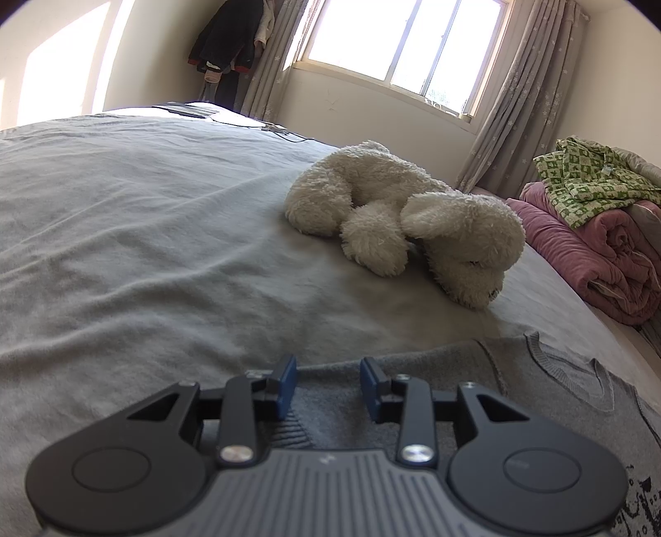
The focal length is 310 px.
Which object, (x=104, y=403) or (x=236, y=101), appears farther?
(x=236, y=101)

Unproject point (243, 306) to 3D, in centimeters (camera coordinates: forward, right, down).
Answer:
(18.0, -4.9, 0.9)

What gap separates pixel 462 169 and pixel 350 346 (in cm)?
208.5

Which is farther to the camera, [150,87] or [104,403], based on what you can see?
[150,87]

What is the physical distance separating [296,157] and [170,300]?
59.1 cm

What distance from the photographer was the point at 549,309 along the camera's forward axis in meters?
0.408

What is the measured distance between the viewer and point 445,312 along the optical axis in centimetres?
26.5

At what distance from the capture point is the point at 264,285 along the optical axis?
204mm

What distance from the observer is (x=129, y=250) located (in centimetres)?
17.9

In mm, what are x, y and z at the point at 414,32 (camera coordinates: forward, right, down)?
(1637, 661, -1937)

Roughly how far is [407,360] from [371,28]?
249.1 cm

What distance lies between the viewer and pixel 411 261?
1.096 feet

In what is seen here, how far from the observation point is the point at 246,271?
0.210m

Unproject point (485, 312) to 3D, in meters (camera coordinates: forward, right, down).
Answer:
(0.306, 0.174, 0.023)

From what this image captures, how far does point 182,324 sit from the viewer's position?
0.489 feet

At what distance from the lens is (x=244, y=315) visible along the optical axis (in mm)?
174

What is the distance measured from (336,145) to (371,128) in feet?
0.924

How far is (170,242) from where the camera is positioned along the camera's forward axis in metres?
0.203

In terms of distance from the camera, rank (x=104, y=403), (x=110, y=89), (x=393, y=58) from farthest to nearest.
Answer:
(x=393, y=58), (x=110, y=89), (x=104, y=403)

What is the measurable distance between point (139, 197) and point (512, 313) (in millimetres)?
436

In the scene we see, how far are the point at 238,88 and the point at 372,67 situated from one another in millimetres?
986

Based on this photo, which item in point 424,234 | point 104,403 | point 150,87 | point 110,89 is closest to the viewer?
point 104,403
